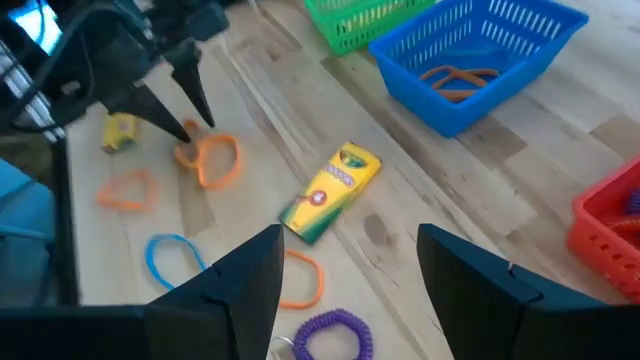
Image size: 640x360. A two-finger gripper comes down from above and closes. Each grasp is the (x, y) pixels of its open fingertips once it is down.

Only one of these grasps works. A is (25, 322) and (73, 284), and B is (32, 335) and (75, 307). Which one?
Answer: A

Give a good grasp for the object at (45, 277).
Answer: [[27, 309], [61, 285]]

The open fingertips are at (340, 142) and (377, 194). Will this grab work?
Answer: Yes

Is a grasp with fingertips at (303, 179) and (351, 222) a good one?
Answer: Yes

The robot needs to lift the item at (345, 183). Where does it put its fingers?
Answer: [[308, 177], [359, 210]]

